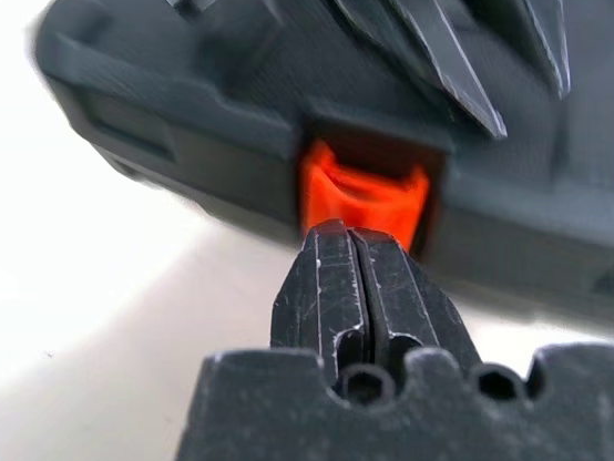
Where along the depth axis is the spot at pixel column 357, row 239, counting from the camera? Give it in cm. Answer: 8.8 cm
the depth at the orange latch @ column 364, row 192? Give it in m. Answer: 0.096 m
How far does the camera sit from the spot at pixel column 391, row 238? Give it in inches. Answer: 3.5 in
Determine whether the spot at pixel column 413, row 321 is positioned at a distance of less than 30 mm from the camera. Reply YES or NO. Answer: NO
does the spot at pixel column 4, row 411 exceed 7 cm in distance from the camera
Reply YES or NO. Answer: YES
